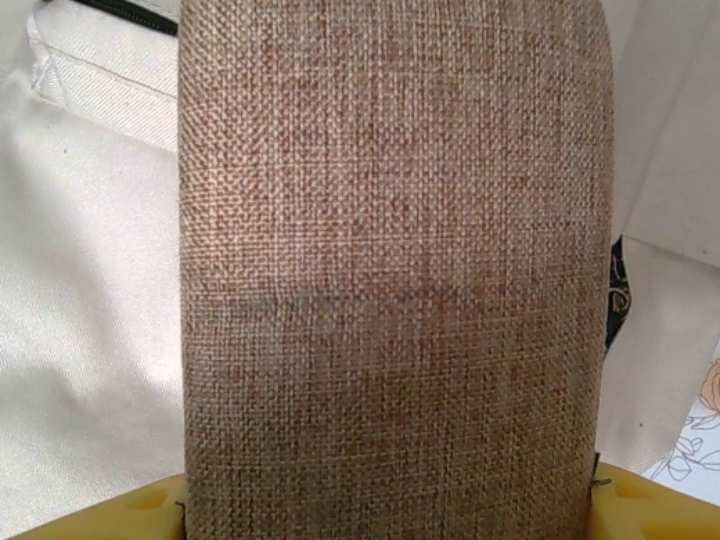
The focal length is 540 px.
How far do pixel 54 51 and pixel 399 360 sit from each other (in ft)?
0.648

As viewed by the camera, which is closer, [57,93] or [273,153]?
[273,153]

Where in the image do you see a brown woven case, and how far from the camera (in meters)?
(395, 240), 0.068 meters

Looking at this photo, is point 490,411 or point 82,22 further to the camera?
point 82,22

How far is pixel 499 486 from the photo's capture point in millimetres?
69

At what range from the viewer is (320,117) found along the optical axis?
0.219 feet

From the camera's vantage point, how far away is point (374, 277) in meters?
0.067

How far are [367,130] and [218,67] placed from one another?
20mm

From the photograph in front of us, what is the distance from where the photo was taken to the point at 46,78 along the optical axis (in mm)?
206

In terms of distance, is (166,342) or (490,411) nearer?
(490,411)

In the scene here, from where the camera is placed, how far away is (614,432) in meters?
0.223

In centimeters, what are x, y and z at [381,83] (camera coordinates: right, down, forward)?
(0.3, -2.3, 6.8)

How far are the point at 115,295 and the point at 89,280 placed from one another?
13mm

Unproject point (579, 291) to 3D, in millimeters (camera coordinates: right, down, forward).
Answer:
(30, 3, 73)

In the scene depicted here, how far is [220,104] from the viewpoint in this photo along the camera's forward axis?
67 mm

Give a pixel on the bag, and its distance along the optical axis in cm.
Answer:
(54, 306), 22.1 cm

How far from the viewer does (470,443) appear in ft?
0.225

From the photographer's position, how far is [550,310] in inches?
2.80
